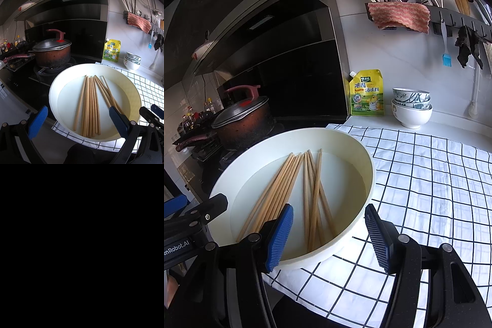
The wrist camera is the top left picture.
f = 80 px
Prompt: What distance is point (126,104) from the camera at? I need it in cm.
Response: It's roughly 24.1 centimetres from the lens.

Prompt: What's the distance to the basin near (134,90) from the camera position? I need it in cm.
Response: I'd estimate 23.4 centimetres.

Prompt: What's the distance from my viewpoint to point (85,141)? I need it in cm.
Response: About 16.5 centimetres from the camera.

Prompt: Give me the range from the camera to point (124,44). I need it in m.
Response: 0.480 metres.

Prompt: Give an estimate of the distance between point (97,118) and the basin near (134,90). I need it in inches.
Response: I get 6.6 inches.

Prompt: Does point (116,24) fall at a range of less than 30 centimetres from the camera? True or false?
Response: false

